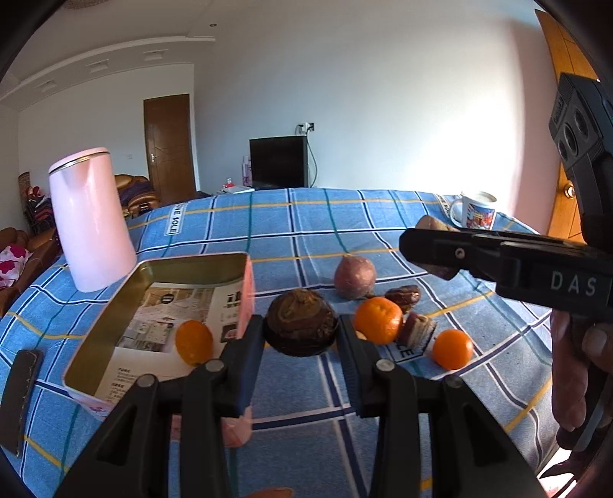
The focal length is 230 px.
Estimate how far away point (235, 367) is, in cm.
7.9
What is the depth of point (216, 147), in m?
2.990
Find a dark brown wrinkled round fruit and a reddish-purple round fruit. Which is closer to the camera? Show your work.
Dark brown wrinkled round fruit: pixel (302, 328), depth ≈ 10.6 cm
Reddish-purple round fruit: pixel (353, 277), depth ≈ 23.6 cm
Depths: 10.6 < 23.6
Closer: dark brown wrinkled round fruit
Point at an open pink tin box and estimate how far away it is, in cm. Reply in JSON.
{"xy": [115, 307], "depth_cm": 18.7}
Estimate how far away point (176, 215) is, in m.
0.420
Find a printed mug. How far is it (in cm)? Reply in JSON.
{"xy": [475, 211], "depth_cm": 38.7}
